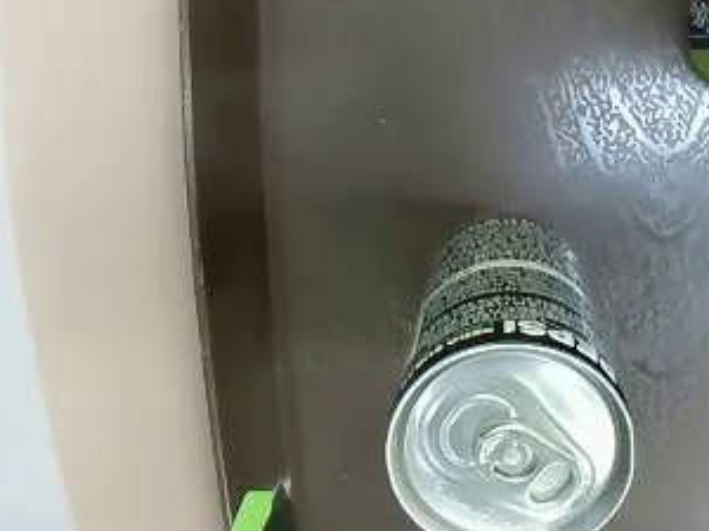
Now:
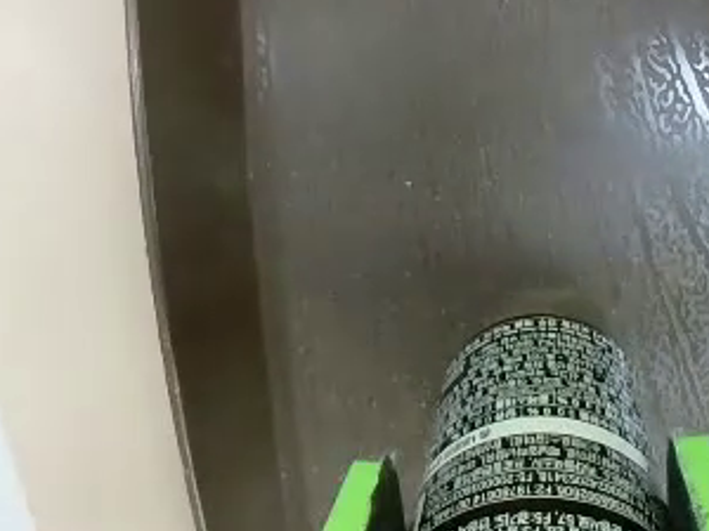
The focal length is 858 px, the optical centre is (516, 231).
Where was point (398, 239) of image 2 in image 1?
[375, 166]
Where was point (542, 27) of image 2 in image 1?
[484, 4]
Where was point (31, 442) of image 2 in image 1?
[61, 354]
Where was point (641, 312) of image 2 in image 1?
[562, 223]
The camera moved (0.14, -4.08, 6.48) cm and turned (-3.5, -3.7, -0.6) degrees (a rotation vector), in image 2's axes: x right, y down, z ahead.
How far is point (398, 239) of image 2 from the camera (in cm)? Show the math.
Match in image 1: (375, 166)
Lens distortion: small
Without the rotation = (375, 166) rotated by (3.5, 3.7, 0.6) degrees = (432, 113)
Shift in y = 113 - 239 = -126 px
Pixels from centre = 113 - 231 = -118 px
Depth = (focal length * move down - pixels from centre * move ahead) / shift = (858 * (-4.08) - (-118) * 6.48) / (-126) = (-3500.64 - (-764.64)) / (-126) = -2736 / (-126) = 21.7 cm
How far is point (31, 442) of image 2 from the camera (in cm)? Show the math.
Match in image 1: (61, 354)
Lens distortion: too large to triangulate
Depth by eye: about 23.7 cm
